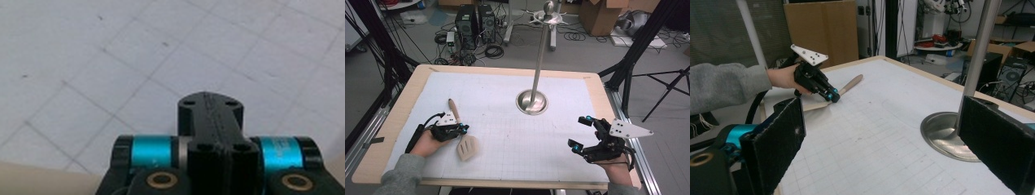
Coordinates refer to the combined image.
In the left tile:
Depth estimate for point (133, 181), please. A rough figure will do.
Somewhere near 7 cm.
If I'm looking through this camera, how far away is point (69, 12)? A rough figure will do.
15 cm.
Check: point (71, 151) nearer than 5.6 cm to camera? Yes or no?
No.
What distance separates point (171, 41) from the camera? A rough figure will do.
It's about 14 cm away.
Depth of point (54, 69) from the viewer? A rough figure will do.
13 cm, roughly.
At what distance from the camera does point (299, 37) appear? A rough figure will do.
It's 13 cm away.
